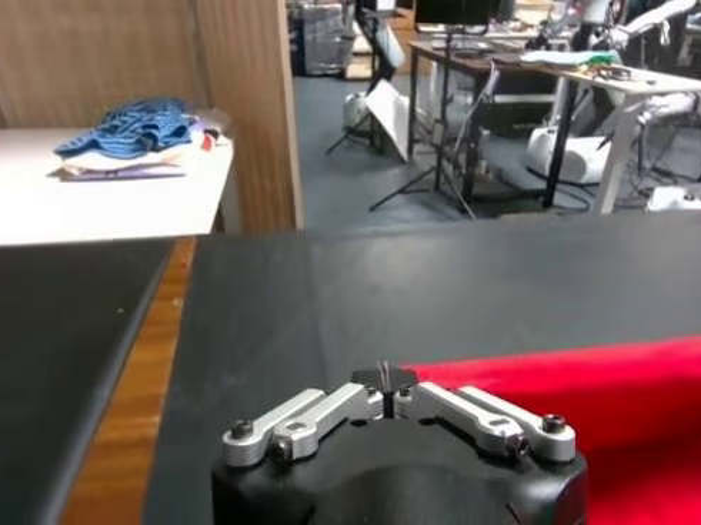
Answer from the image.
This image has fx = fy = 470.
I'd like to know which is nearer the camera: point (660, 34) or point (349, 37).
Point (660, 34)
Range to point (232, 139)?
Around 101 cm
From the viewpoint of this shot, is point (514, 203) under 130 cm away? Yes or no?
No
